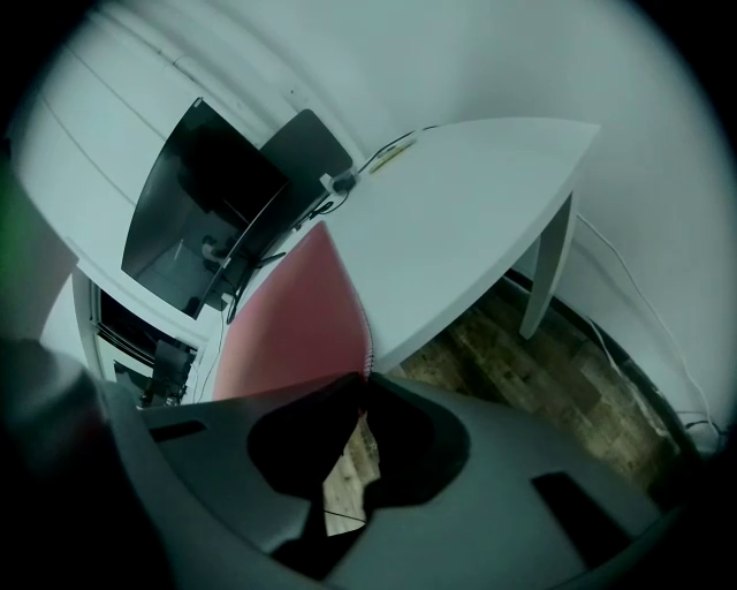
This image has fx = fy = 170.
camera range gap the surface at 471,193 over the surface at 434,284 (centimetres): 2.5
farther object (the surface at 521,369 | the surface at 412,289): surface at 521,369
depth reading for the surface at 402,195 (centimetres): 22.5
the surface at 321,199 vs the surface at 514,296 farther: surface at 514,296
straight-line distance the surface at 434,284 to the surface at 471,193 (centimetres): 11.2
